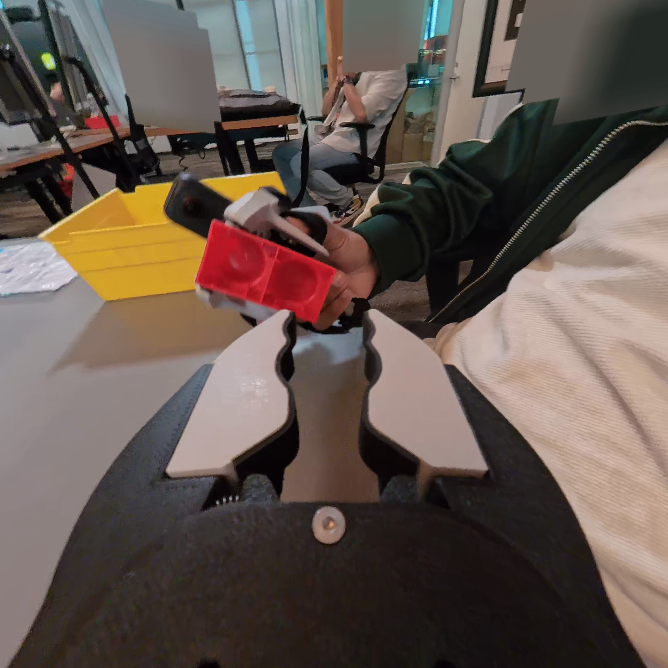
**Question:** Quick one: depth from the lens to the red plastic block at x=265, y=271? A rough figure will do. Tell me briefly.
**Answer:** The red plastic block at x=265, y=271 sits about 6 inches away.

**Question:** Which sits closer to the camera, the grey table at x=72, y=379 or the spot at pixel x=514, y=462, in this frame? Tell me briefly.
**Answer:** The spot at pixel x=514, y=462 sits closer.

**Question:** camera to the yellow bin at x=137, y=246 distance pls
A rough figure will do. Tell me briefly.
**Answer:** The depth is 14 inches.

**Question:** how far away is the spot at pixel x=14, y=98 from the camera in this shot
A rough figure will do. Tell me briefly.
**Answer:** It's about 33 inches away.

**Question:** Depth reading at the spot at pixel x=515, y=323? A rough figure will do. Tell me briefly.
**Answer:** I'd estimate 9 inches.

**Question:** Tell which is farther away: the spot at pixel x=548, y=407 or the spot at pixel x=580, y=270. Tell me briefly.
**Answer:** I'd go with the spot at pixel x=580, y=270.

